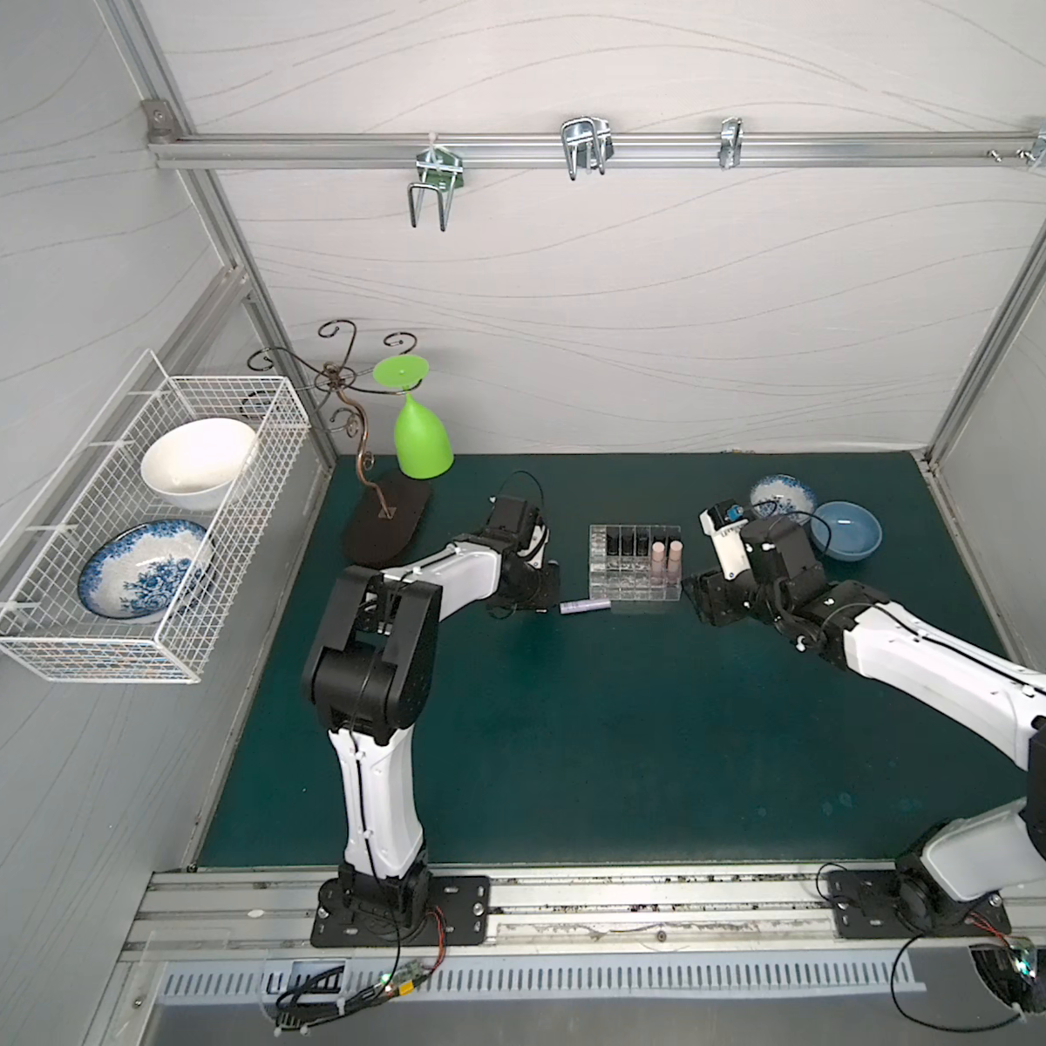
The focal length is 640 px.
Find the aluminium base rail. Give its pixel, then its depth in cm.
(527, 910), 75.9 cm
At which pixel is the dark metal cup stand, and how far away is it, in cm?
(386, 521), 111.4 cm
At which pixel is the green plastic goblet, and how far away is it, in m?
(424, 449), 0.938 m
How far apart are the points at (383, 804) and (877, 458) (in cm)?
106.1
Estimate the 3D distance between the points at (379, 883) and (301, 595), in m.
0.547
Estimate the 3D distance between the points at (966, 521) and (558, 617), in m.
0.794
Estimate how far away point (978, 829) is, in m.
0.583
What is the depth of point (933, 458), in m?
1.270
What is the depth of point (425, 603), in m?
0.547
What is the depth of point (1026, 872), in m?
0.533
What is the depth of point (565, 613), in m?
1.001
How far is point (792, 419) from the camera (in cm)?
121.3
